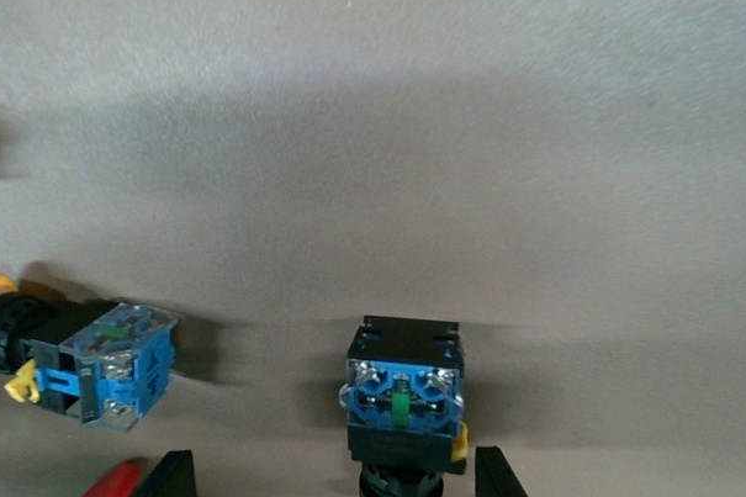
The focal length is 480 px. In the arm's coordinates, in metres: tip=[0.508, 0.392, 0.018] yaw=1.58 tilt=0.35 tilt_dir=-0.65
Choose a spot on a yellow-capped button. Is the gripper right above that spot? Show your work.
Yellow-capped button: pixel (401, 443)
Spot straight below the gripper: (349, 418)
Gap right in the image ≈ 0.024 m
Gap up in the image ≈ 0.017 m, after correcting for the viewing angle (in raw pixels, the point is below the landing spot)
Image right, in the arm's axes = (cos(yaw), sin(yaw)) = (cos(1.58), sin(1.58)) = (-0.009, 1.000)
Image up, in the arm's axes = (-sin(yaw), cos(yaw)) = (-1.000, -0.009)
Move = gap right * image right + gap up * image up = 0.024 * (-0.009, 1.000) + 0.017 * (-1.000, -0.009) = (-0.017, 0.024) m
Target = tip + move = (0.508, 0.392) + (-0.017, 0.024) = (0.491, 0.416) m
Distance to move = sqrt((-0.017)^2 + 0.024^2) = 0.029 m
Lined up (within 0.02 m)? 0.029 >= 0.02, so no
